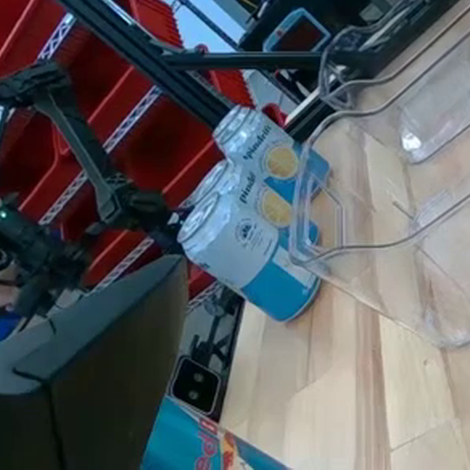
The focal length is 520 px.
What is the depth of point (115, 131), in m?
1.664
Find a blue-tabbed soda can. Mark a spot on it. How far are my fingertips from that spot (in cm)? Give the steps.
Where the fingertips would meet: at (347, 271), depth ≈ 10.9 cm
Blue-tabbed soda can: at (227, 239), depth ≈ 42.5 cm
Forward = object depth − fingertip depth = 42.5 − 10.9 = 31.6 cm
Right of the fingertips ≈ -6.6 cm
Down from the fingertips ≈ 2.7 cm
Straight-line distance = √(forward² + right² + down²) = √(31.6² + (-6.6)² + 2.7²) = 32.4 cm
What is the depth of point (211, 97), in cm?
79.9
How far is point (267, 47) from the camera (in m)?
3.384
